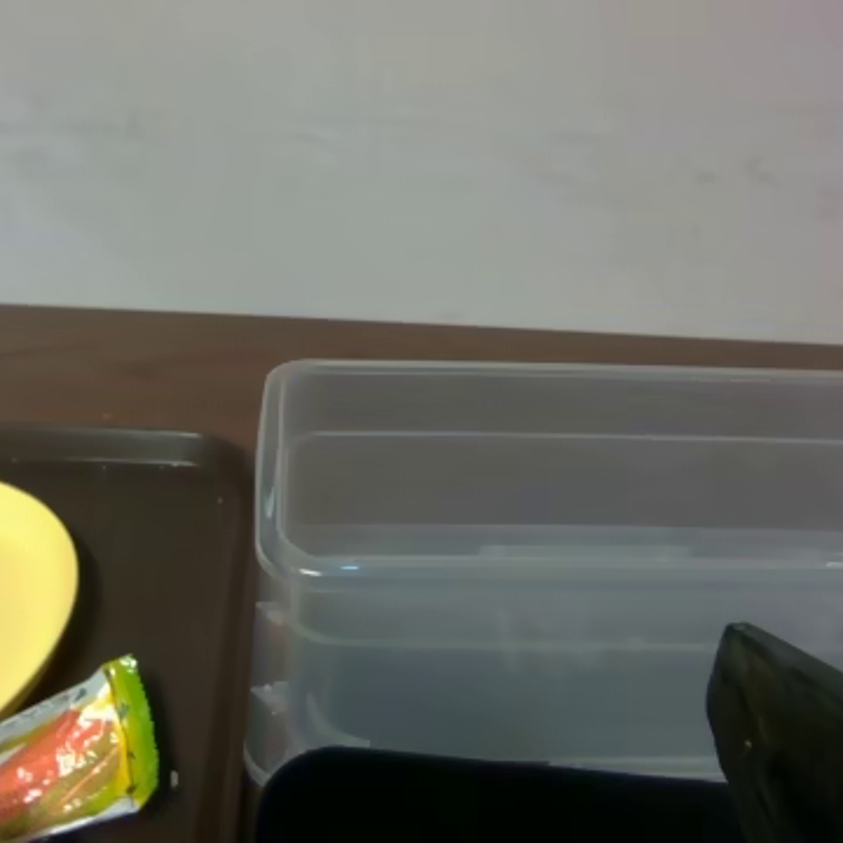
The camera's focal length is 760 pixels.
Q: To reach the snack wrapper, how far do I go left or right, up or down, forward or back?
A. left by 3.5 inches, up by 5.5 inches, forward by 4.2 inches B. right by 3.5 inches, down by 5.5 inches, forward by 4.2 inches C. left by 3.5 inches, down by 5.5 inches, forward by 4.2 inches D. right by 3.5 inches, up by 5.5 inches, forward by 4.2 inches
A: C.
